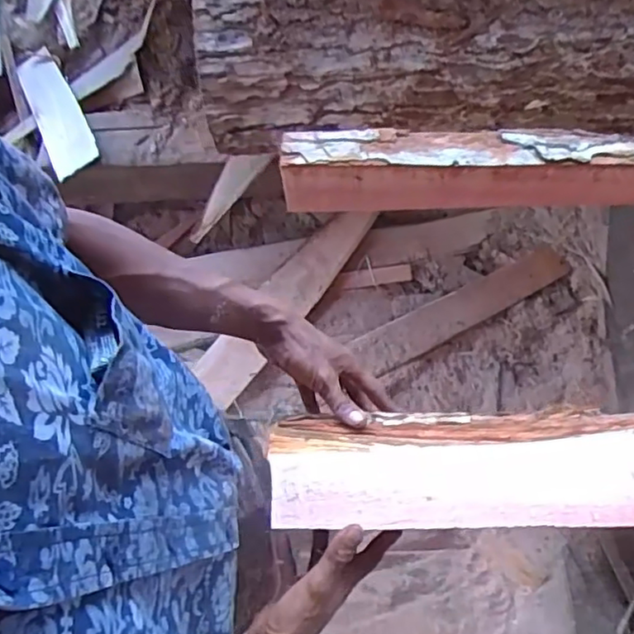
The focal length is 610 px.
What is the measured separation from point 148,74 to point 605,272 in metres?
1.107

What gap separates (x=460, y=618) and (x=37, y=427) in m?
1.300

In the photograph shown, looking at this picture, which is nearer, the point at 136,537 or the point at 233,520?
the point at 136,537

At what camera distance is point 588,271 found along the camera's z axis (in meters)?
1.374

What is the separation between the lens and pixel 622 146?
2.123 ft

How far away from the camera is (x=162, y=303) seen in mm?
526

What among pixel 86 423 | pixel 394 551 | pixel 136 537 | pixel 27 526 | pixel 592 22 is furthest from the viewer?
pixel 394 551

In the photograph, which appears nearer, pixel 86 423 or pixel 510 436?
pixel 86 423

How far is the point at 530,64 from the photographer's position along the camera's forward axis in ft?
2.582

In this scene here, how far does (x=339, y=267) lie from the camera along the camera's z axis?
1.448 meters

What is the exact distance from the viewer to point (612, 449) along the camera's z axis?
0.527m

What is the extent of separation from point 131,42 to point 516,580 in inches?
57.23

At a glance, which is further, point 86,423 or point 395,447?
point 395,447

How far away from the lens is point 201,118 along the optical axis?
1337 mm

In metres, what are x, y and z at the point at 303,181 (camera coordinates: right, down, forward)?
(-0.015, -0.151, 0.677)

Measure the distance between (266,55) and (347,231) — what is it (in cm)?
65.1

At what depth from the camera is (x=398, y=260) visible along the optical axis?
1.442 m

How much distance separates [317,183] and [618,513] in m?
0.437

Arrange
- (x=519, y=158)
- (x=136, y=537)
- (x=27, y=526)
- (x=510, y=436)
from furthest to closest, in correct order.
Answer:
(x=519, y=158), (x=510, y=436), (x=136, y=537), (x=27, y=526)

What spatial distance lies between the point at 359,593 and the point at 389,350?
54.2 cm

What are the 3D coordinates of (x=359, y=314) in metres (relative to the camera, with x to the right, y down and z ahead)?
(0.100, -0.006, 1.449)

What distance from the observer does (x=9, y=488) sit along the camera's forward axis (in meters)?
0.241

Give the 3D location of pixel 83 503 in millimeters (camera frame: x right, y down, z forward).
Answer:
(-111, 89, 291)
